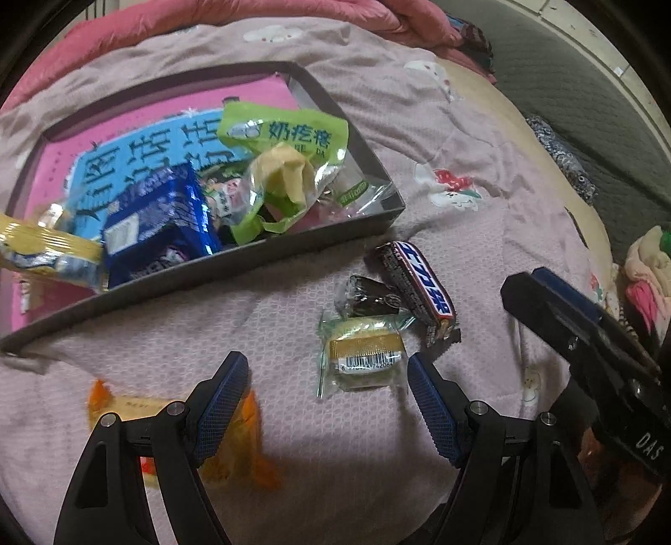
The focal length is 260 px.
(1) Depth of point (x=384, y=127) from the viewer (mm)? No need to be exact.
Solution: 216 mm
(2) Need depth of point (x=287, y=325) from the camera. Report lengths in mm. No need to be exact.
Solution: 138 mm
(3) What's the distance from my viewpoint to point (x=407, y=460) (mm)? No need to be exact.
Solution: 118 mm
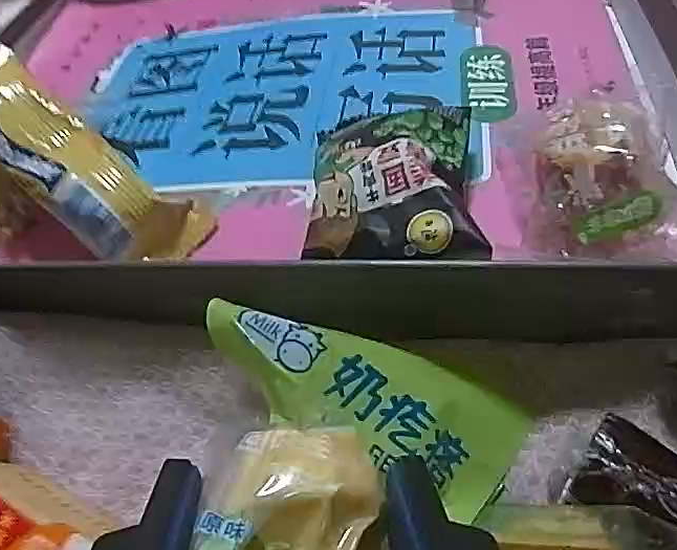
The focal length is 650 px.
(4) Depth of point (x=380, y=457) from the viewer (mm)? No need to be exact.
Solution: 122 mm
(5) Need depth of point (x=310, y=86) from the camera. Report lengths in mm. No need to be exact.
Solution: 240 mm
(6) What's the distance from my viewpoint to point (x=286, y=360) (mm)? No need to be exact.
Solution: 132 mm
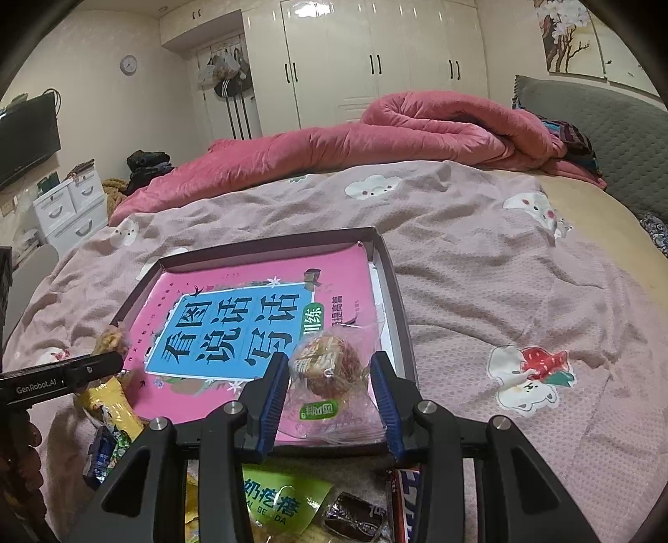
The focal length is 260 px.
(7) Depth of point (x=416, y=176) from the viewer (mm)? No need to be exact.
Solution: 394 mm
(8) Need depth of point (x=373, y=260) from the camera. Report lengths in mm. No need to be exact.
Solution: 268 mm
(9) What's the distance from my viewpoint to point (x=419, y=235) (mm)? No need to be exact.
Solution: 280 mm
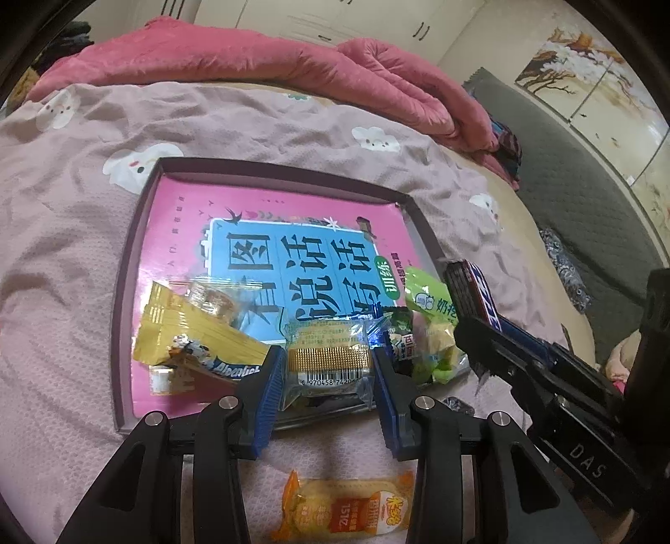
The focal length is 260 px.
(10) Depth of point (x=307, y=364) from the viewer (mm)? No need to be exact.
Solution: 107 mm
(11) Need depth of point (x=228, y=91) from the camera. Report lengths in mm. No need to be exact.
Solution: 295 mm
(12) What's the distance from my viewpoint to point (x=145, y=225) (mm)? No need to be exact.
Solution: 169 mm
